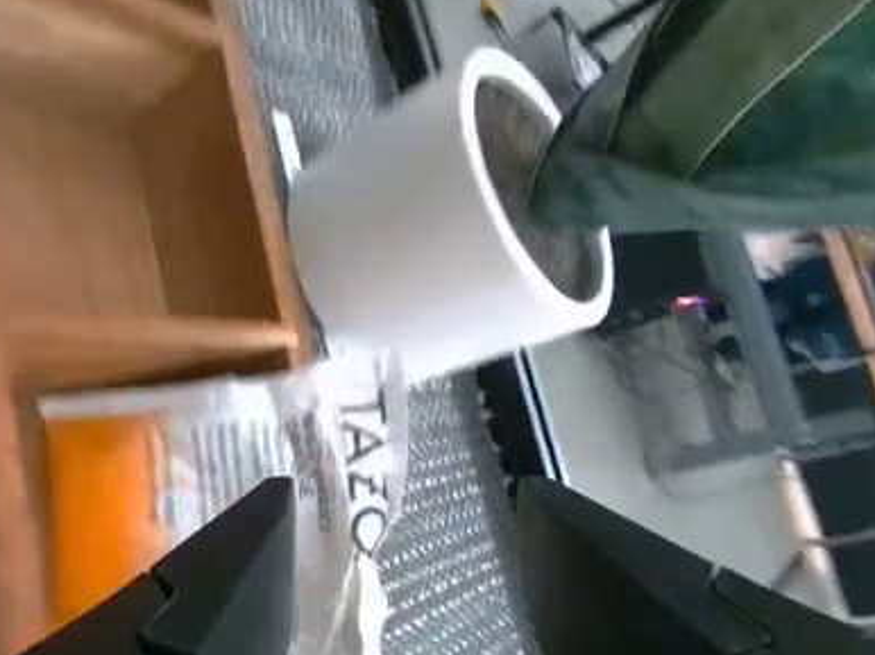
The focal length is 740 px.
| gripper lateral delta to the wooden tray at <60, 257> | Left by 3 in. |
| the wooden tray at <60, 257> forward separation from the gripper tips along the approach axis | 3 in. |
